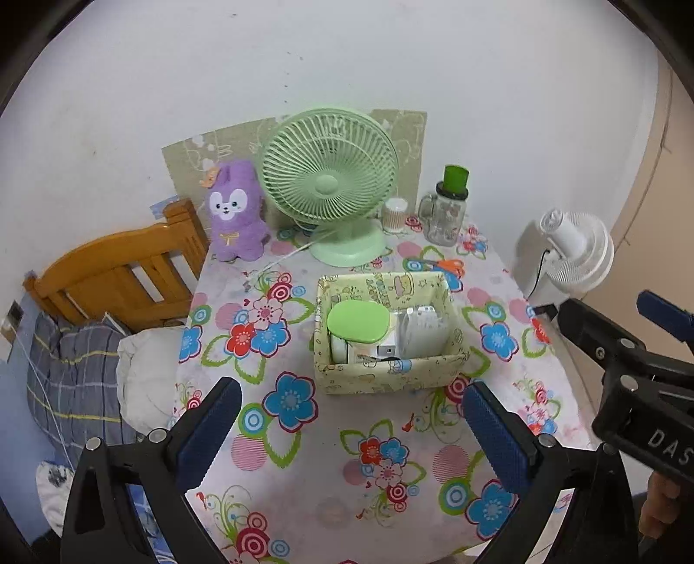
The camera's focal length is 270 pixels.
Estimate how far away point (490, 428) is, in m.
0.081
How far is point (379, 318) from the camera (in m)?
0.396
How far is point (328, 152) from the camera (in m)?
0.320
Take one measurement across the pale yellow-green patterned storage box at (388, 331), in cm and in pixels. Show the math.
True size: about 20.0 cm
Edge pixels: (313, 336), (461, 328)
Apparent size = sqrt((461 - 313)^2 + (336 - 328)^2) = 148 px
